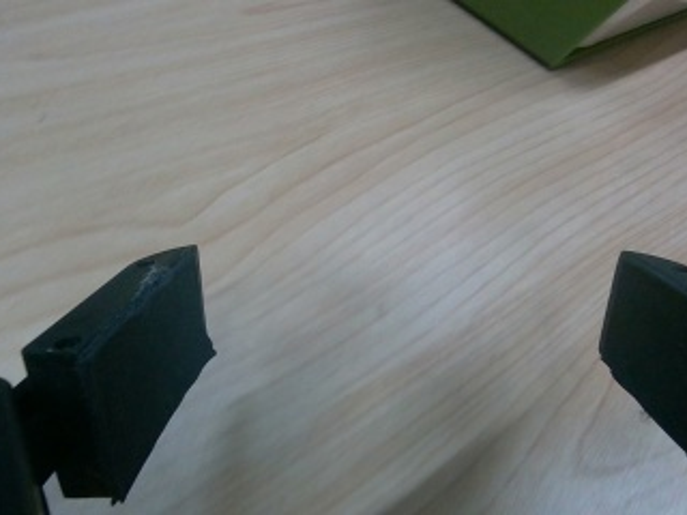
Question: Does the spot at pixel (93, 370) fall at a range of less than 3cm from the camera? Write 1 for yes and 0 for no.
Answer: 0

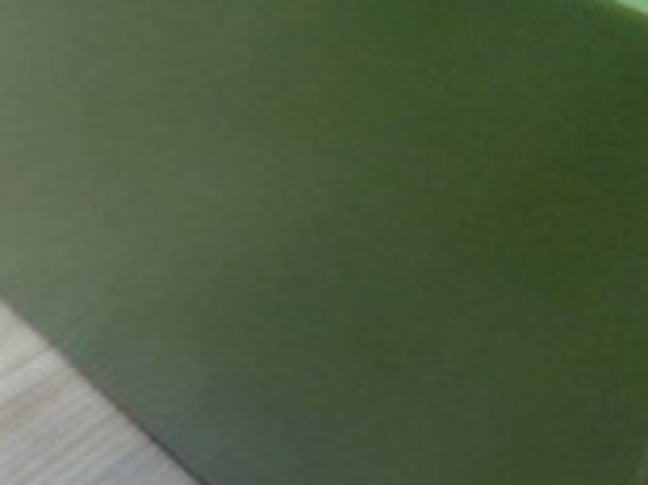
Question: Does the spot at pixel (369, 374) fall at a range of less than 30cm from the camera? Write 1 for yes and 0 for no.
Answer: 1

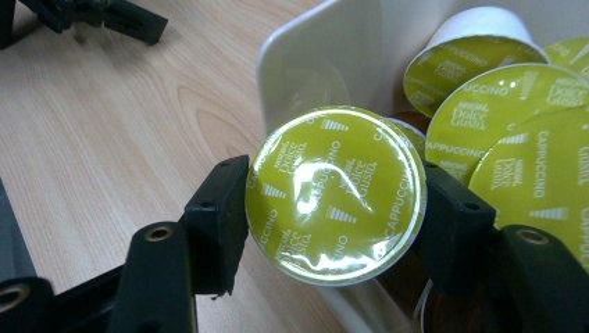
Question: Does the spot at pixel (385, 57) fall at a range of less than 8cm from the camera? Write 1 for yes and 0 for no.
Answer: 0

